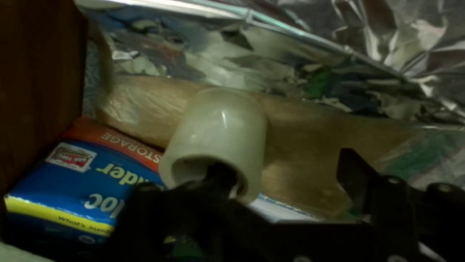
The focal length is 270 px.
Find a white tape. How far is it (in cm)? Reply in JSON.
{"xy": [227, 127], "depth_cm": 14.0}
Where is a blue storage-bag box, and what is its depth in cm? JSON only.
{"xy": [76, 178], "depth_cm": 16.5}
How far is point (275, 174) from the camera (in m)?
0.204
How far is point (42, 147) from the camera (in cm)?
16.7
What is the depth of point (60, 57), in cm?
14.6
